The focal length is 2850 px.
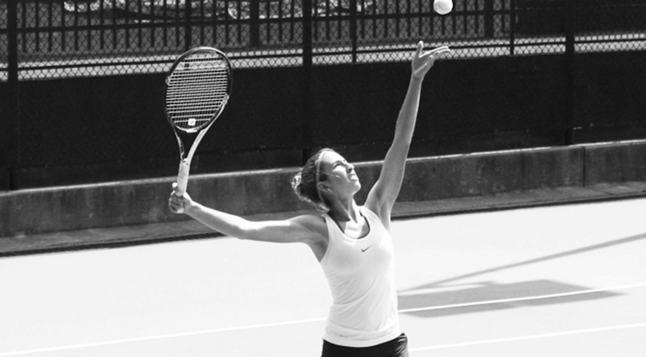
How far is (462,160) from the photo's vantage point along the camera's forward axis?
28672 mm

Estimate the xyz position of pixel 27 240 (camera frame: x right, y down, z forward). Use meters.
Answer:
(-2.55, 0.54, 24.69)

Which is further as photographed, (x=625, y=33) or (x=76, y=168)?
(x=625, y=33)

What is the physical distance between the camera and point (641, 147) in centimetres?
3033

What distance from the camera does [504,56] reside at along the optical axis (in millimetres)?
29094

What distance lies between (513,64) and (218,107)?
16428 mm

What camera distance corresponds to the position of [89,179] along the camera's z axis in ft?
85.0

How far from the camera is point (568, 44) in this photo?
29812mm

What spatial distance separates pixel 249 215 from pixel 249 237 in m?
16.1

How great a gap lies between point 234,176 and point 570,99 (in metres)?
4.87

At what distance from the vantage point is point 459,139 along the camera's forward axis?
29031mm

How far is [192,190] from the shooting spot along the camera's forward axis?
26.2 m

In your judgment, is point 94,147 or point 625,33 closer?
point 94,147

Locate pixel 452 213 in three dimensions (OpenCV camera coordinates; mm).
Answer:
(1236, 332, 27281)

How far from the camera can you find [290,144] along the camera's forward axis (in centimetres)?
2750

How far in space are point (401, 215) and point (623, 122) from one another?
4331 millimetres

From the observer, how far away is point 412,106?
12.2 metres

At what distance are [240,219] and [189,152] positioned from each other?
58 cm

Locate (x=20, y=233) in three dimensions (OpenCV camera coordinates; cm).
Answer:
(-264, 48, 2495)

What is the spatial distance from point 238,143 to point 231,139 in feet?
0.40
